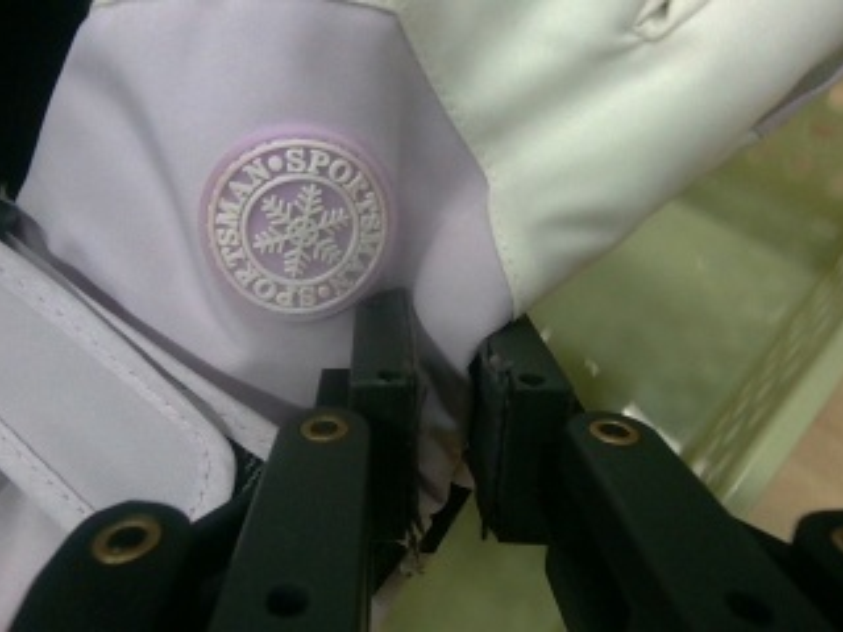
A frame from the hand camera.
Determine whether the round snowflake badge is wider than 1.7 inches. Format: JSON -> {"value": false}
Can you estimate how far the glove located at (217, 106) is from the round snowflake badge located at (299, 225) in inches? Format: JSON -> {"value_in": 0.8}
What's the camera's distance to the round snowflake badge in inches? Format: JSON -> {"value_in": 3.3}
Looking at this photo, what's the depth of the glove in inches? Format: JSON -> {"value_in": 3.2}
